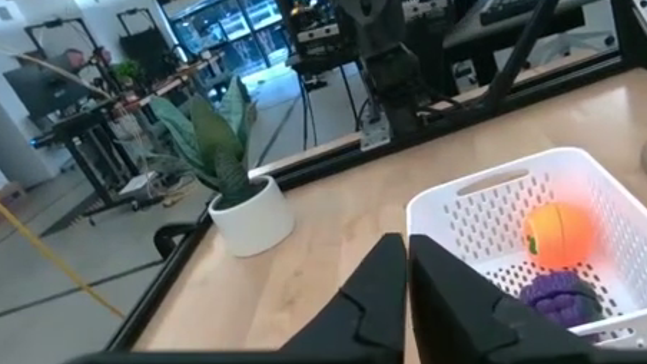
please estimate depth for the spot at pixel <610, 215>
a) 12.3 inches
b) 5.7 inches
a
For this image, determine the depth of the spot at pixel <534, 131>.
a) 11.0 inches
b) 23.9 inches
b
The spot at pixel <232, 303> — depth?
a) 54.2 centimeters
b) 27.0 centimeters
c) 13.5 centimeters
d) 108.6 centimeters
a
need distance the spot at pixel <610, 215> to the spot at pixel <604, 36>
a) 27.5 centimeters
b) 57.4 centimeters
b
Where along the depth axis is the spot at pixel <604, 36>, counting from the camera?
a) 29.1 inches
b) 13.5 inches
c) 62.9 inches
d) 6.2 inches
a
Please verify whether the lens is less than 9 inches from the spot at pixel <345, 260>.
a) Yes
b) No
b
